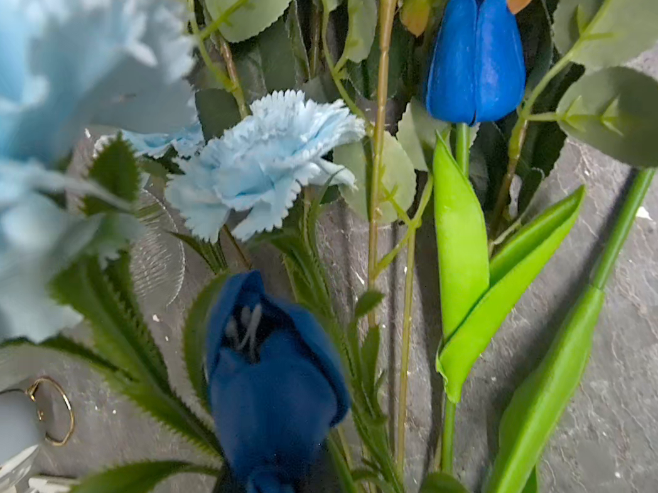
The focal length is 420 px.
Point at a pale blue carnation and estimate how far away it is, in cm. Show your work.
Location: (248, 174)
Opposite edges: (181, 212), (354, 115)
Apparent size = √((354 - 181)² + (212 - 115)²) = 198 px
Real size ≈ 6.5 cm
Distance from the camera = focal length · real size / apparent size = 420 · 6.5 / 198 = 13.8 cm
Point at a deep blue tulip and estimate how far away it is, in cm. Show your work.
Location: (478, 72)
Opposite edges: (434, 50), (523, 61)
Apparent size = √((523 - 434)² + (61 - 50)²) = 90 px
Real size ≈ 2.9 cm
Distance from the camera = focal length · real size / apparent size = 420 · 2.9 / 90 = 13.5 cm
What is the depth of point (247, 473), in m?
0.074
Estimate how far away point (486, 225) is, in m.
0.182
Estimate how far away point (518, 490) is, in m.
0.181
